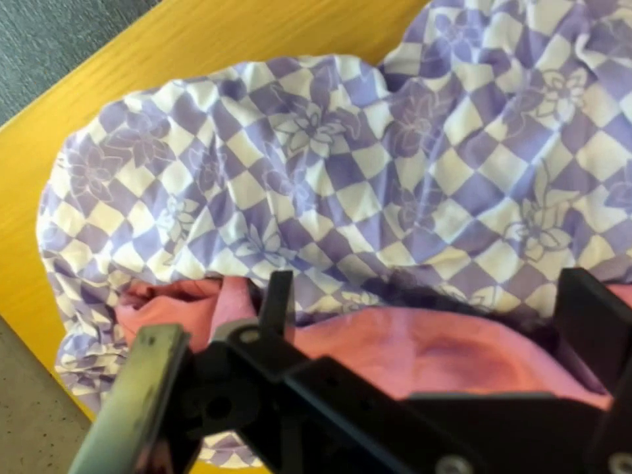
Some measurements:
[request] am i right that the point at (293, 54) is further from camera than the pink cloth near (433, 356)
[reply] yep
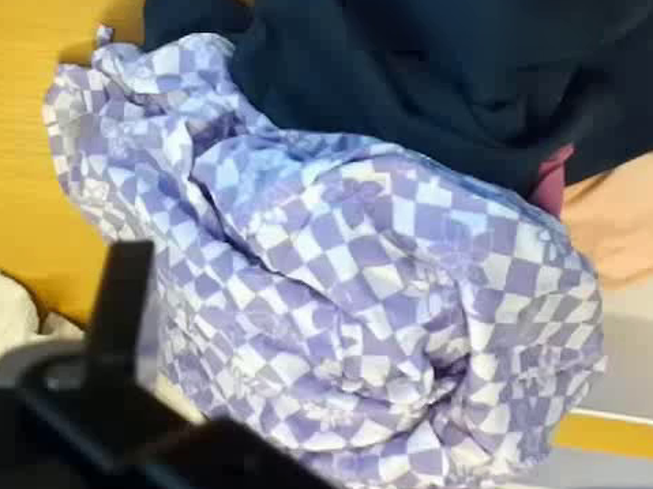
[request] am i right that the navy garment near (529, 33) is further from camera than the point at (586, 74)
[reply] nope
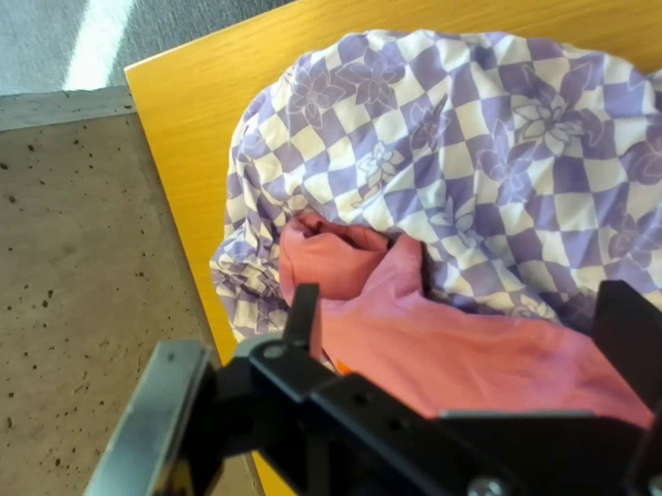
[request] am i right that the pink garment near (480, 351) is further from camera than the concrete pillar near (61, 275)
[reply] nope
